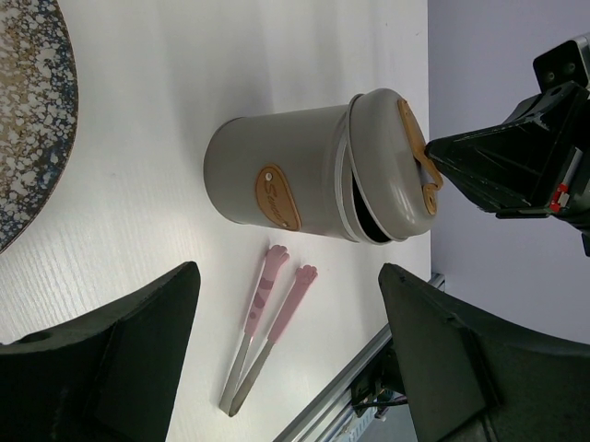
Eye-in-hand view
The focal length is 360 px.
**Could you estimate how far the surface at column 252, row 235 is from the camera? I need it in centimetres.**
roughly 37.3cm

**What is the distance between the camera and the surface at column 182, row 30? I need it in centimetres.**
roughly 29.1cm

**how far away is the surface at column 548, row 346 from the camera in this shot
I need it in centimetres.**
roughly 6.4cm

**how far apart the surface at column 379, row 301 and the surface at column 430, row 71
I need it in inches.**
roughly 19.0in

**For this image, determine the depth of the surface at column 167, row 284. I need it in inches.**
roughly 4.4in

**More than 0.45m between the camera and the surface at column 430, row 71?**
yes

